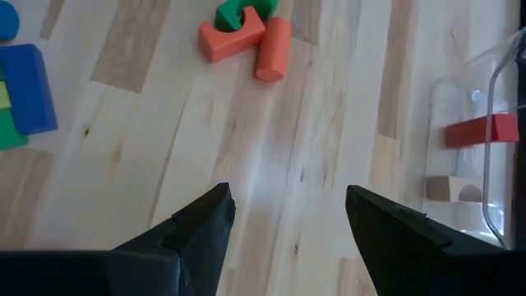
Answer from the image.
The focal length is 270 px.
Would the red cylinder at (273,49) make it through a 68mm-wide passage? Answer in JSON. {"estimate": true}
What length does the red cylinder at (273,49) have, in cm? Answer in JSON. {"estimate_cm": 6.7}
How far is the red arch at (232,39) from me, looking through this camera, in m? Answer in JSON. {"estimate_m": 0.261}
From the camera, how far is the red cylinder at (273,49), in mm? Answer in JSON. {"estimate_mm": 272}
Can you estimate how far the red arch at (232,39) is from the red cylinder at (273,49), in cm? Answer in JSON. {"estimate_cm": 4.3}
